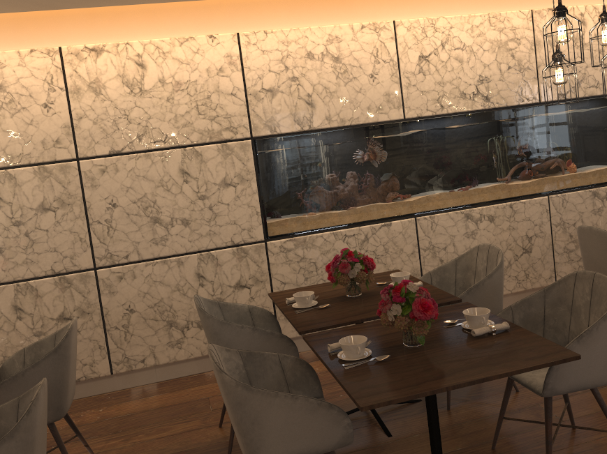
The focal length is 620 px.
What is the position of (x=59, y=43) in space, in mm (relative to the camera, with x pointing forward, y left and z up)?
(4286, 1698, 1281)

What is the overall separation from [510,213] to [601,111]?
1.24 meters

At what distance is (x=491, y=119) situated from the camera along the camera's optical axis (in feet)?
16.7

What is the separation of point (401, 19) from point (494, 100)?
104cm

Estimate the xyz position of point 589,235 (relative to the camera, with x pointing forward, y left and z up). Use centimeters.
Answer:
(405, -189, -6)

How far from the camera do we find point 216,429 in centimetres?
380

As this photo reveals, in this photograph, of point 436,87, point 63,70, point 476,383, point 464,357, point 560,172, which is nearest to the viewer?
point 476,383

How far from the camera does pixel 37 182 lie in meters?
4.33

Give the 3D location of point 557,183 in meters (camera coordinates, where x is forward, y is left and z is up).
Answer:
(5.30, -2.20, 0.38)

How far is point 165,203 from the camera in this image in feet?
14.9

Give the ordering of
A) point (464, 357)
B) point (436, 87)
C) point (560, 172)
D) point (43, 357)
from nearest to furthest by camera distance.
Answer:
point (464, 357)
point (43, 357)
point (436, 87)
point (560, 172)

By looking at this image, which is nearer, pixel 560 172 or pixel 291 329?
pixel 291 329

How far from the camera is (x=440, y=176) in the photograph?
5.05m

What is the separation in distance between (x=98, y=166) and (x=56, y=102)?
1.71ft

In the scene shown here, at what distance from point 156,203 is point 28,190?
2.83ft

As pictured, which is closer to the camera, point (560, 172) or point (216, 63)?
point (216, 63)

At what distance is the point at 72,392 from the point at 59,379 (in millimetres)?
227

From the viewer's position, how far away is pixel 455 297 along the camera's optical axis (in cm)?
336

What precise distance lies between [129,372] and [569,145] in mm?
4062

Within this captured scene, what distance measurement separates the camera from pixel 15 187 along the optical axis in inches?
169

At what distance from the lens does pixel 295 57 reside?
4.64 meters

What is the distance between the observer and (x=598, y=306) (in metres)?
2.88

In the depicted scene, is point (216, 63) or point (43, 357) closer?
point (43, 357)
